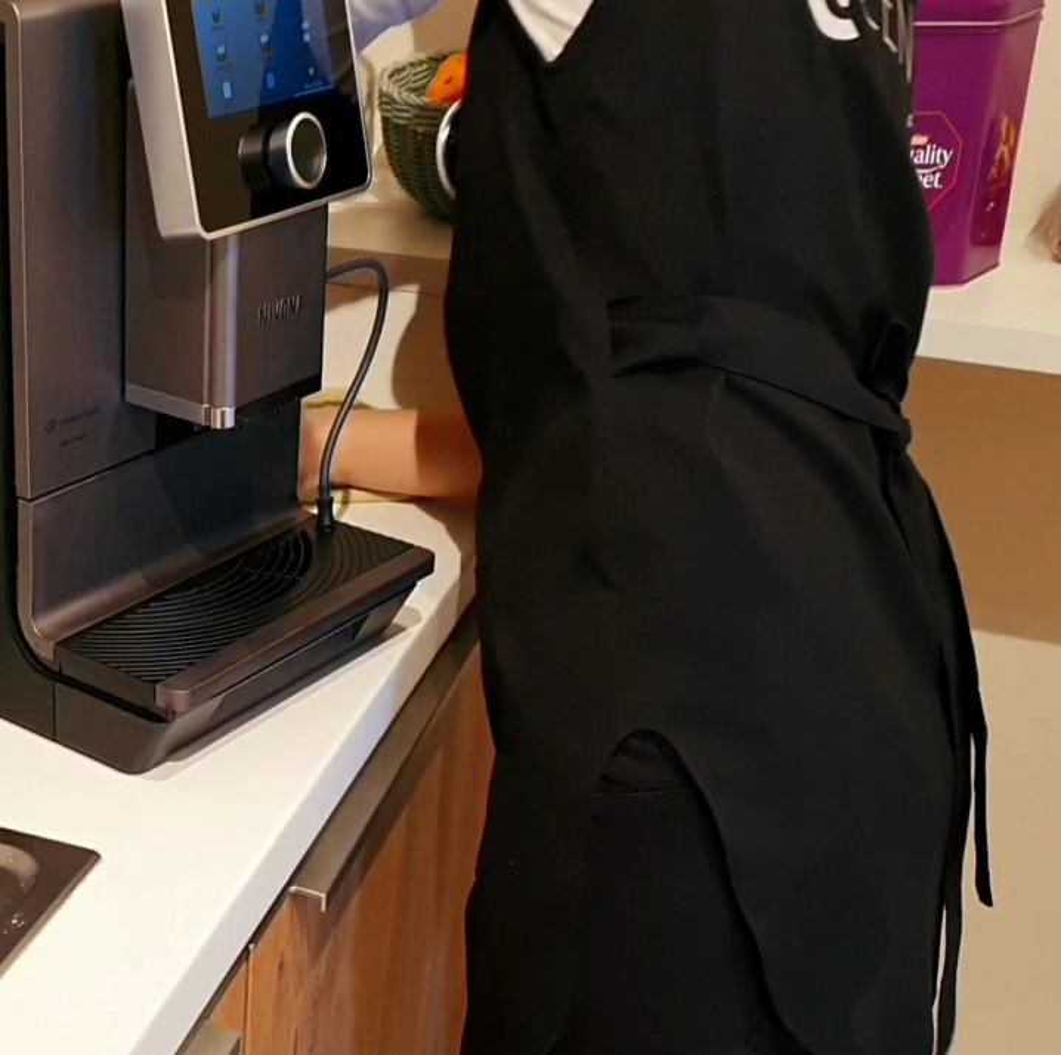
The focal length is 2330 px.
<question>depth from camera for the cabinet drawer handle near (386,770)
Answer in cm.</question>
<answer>around 160.0 cm</answer>
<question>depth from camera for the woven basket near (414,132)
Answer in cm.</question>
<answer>around 184.2 cm</answer>
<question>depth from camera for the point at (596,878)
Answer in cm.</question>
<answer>around 153.9 cm</answer>
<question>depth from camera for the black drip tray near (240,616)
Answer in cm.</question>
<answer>around 152.4 cm</answer>
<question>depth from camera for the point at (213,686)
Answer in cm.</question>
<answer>around 145.1 cm</answer>
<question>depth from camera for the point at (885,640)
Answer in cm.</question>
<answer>around 158.2 cm</answer>
